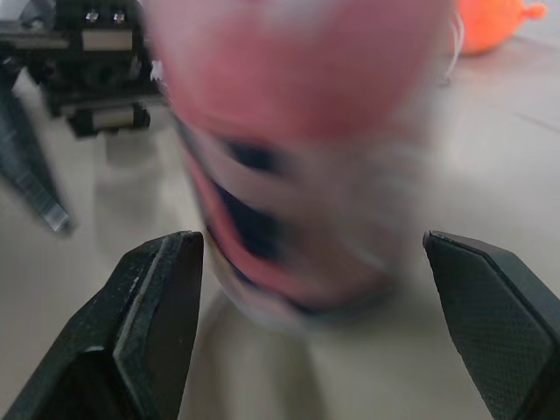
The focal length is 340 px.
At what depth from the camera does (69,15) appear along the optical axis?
5.09 inches

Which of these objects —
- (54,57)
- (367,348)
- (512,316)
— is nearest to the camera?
(512,316)

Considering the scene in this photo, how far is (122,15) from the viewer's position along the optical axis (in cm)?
13.8

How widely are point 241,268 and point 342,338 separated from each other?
0.036 metres

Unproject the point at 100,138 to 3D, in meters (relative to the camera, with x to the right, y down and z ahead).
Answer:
(-0.108, -0.043, 0.204)

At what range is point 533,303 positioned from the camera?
61 millimetres

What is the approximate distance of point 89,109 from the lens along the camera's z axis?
0.156 metres

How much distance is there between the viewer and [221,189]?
7.7 centimetres

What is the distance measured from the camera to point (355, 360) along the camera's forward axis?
0.096m

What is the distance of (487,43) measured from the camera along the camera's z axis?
9.27 inches

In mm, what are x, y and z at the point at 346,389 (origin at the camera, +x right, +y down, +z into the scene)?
(17, 48, 91)

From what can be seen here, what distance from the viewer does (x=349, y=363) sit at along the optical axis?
0.313ft

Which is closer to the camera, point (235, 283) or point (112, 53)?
point (235, 283)

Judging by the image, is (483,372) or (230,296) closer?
(483,372)

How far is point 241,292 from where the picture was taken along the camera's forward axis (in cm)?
10.8

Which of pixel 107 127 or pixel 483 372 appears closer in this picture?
pixel 483 372

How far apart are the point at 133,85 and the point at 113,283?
126 millimetres

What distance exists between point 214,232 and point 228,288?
0.090ft

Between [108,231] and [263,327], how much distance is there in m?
0.083

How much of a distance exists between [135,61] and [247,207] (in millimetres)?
116

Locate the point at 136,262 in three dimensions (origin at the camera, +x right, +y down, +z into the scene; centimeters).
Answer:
(-3.0, 1.1, 7.0)

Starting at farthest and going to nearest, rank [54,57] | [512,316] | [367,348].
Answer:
[54,57], [367,348], [512,316]
